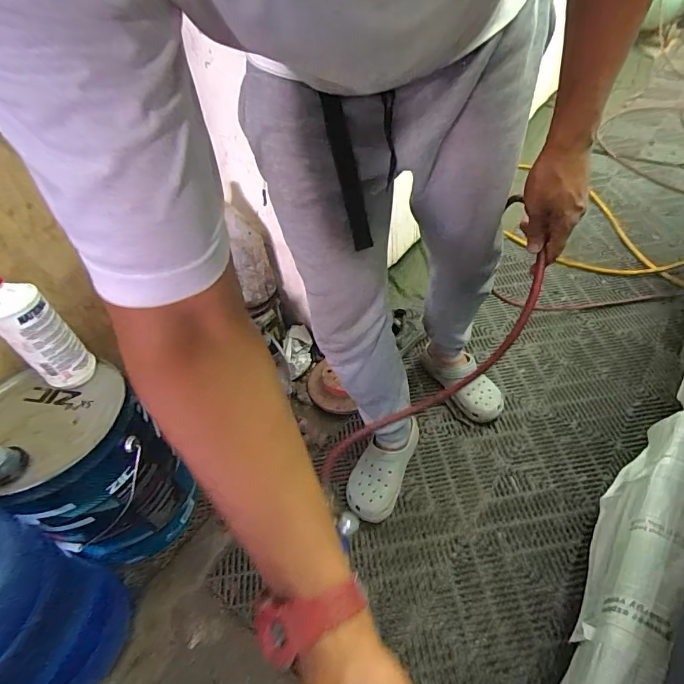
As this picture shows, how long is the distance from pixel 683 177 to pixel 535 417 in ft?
5.095

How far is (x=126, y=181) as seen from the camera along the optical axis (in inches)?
8.36

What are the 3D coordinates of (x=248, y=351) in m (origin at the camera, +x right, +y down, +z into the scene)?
(-0.064, 0.008, 0.294)

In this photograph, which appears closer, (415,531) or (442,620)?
(442,620)

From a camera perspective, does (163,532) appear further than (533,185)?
Yes

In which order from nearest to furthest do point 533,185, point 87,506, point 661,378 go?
1. point 533,185
2. point 87,506
3. point 661,378

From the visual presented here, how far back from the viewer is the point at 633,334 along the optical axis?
1.216 meters

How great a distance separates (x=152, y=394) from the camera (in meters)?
0.265

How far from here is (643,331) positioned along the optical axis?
4.000 feet

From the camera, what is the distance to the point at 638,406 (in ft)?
3.402

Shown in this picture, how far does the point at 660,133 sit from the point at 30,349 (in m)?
2.669

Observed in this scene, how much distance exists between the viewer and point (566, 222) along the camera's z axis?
0.517 m

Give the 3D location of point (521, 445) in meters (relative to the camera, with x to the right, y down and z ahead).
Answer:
(0.453, 0.264, 1.006)

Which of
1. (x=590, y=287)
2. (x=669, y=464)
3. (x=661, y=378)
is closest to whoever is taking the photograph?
(x=669, y=464)

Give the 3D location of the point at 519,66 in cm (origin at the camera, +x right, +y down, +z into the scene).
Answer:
(23.1, -35.0, 55.8)

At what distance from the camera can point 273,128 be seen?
541 mm

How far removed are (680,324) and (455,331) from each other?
721 millimetres

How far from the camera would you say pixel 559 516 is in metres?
0.871

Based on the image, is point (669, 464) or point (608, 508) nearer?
point (669, 464)

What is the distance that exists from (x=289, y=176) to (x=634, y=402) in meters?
1.039

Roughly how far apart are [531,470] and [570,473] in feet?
0.285

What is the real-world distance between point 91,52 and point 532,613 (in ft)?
3.195

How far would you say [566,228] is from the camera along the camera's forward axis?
0.525 meters
